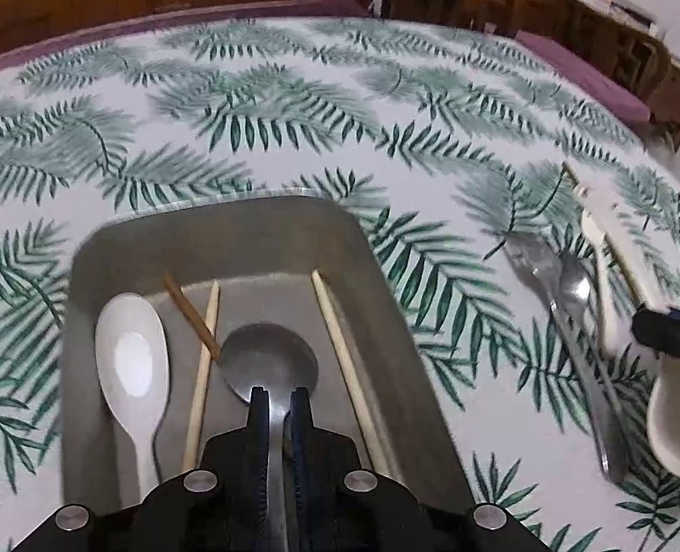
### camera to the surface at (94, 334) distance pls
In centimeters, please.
15.6 centimeters

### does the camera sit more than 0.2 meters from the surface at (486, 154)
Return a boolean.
True

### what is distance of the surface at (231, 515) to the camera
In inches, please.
2.8 inches

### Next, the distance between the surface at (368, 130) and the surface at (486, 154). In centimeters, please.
10.6 centimeters

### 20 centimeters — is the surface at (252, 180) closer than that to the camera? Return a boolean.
False

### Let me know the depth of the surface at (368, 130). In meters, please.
0.336 meters

